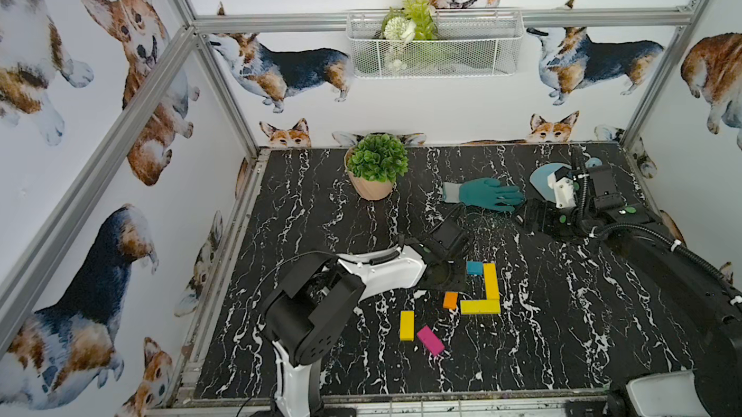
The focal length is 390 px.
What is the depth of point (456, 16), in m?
0.93
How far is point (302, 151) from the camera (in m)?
1.24
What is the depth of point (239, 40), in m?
0.99
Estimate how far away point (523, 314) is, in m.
0.90
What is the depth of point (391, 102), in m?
1.16
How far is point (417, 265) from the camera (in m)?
0.65
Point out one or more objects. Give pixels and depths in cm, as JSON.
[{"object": "magenta block", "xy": [429, 338], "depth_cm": 86.0}, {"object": "small yellow block", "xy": [406, 317], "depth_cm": 88.6}, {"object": "white wire basket", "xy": [468, 43], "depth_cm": 86.0}, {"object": "fern and white flower", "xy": [409, 30], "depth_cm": 83.1}, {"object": "teal rubber glove", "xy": [490, 192], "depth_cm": 111.4}, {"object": "green potted plant", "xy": [373, 163], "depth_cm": 97.7}]
